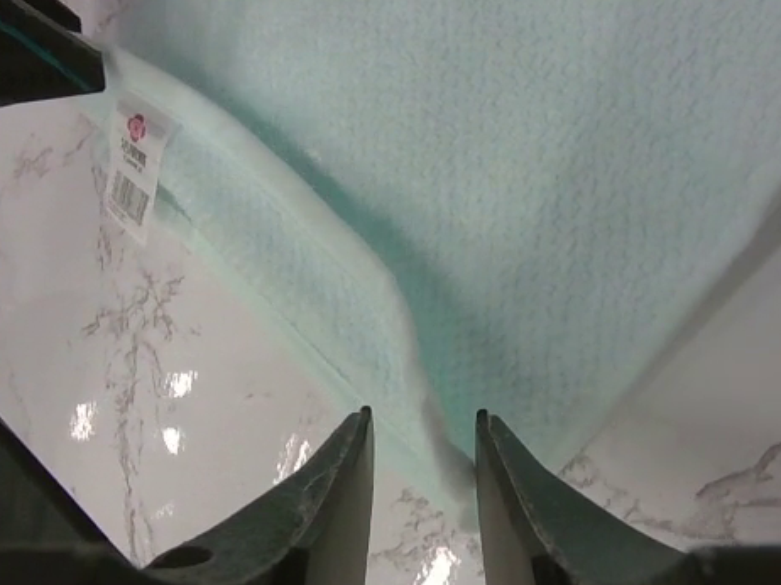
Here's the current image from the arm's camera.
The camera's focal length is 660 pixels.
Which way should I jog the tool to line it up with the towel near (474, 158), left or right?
right
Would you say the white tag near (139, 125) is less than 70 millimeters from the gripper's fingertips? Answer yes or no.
no
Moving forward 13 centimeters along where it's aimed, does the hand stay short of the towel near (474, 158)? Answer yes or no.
no
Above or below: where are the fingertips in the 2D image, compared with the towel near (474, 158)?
below
